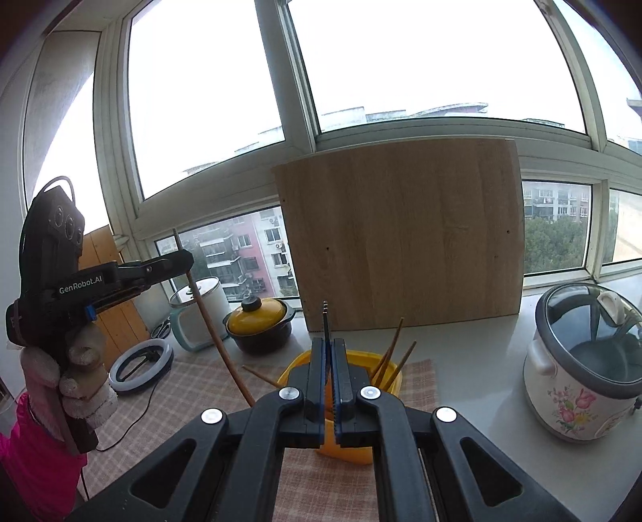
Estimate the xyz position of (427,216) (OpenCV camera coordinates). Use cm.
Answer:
(21.5, -13.0, 46.7)

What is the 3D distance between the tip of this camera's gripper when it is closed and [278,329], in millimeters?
442

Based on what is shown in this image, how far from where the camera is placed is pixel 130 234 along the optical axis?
71.3 centimetres

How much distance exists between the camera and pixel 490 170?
0.395m

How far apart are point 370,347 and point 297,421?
47.9 centimetres

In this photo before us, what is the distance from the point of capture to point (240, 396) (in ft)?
1.483

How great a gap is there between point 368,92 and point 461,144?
10.36 inches

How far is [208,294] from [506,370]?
72.5 cm

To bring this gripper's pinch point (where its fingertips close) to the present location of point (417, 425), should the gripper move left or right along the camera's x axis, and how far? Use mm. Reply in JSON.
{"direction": "right", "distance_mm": 29}

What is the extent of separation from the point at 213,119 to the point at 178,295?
523 mm

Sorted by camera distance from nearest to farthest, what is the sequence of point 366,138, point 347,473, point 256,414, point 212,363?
point 256,414 < point 347,473 < point 366,138 < point 212,363

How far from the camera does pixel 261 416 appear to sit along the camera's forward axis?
0.066 metres

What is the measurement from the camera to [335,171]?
48.2cm

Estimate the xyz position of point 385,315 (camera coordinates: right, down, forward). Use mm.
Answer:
(145, 84, 563)

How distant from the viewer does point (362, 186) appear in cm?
48.0

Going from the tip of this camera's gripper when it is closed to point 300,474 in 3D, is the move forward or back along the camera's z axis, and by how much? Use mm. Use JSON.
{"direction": "forward", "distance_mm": 154}

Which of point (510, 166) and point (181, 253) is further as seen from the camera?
point (510, 166)

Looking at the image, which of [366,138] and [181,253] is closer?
[181,253]

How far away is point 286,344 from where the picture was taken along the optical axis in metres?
0.597

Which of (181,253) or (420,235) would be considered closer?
(181,253)

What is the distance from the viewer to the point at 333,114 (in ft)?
1.687

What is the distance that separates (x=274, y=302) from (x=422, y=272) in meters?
0.362

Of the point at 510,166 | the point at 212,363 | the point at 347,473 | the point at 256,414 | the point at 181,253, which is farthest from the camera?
the point at 212,363

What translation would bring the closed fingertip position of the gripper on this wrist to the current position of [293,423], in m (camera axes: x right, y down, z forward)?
(-0.011, 0.010, -0.060)

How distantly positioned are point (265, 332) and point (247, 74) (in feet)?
2.219

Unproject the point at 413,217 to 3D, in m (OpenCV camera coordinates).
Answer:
(0.185, -0.129, 0.475)

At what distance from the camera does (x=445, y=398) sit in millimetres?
352
